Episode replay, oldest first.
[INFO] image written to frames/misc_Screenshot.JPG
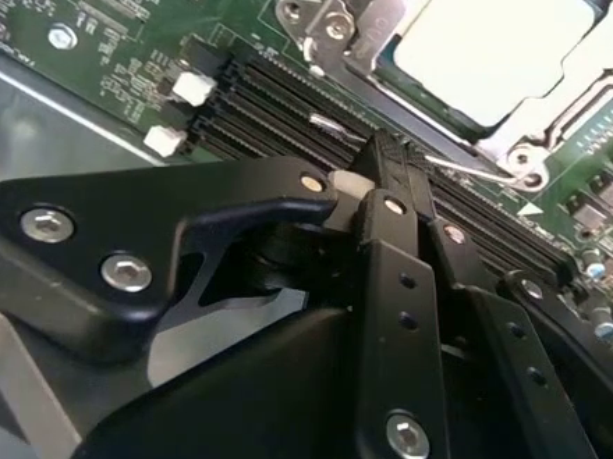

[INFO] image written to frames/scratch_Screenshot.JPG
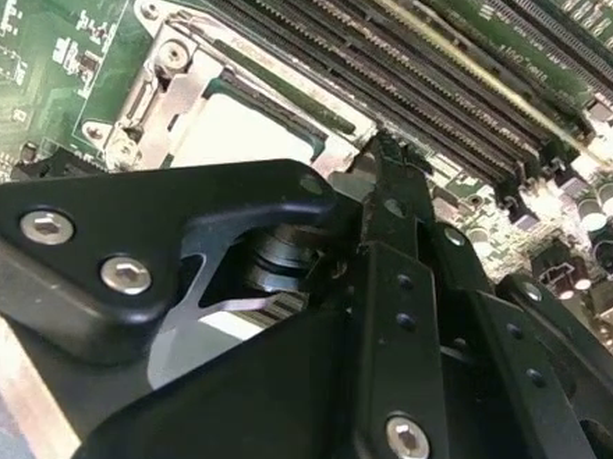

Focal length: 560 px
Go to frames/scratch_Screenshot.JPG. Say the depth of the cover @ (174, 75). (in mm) 175
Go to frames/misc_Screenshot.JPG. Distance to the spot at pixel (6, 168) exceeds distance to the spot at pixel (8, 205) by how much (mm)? 78
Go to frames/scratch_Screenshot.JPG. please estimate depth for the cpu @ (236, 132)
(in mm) 183
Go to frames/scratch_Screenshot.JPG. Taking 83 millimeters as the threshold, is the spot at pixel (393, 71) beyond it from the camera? yes
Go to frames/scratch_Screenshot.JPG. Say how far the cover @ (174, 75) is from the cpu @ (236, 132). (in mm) 26
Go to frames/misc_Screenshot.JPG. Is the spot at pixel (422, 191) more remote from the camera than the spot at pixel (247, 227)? yes
